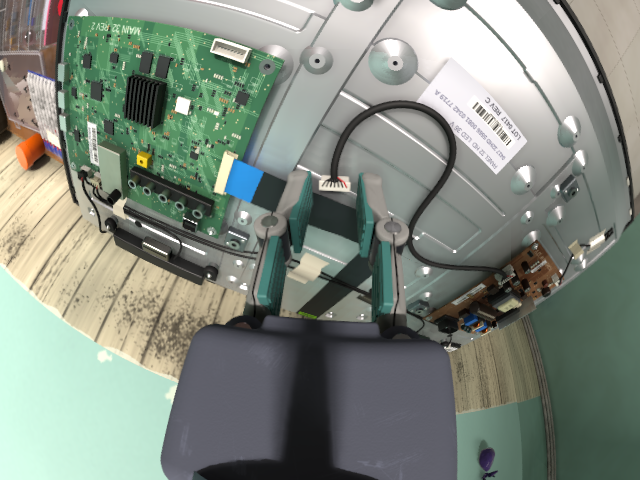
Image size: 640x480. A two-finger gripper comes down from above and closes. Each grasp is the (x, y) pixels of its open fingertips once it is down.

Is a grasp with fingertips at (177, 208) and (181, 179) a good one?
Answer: Yes

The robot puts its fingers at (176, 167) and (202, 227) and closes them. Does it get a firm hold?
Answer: Yes

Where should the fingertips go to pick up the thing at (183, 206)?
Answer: [[169, 207], [171, 172]]

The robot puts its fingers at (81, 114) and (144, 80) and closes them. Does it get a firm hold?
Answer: No

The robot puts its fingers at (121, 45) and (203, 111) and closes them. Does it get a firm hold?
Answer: No

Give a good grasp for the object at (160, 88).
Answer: [[121, 91], [175, 110]]

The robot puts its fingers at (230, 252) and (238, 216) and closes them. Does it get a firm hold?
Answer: Yes

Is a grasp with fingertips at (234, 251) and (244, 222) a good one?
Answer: Yes

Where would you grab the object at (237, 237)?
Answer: [[231, 257], [244, 212]]

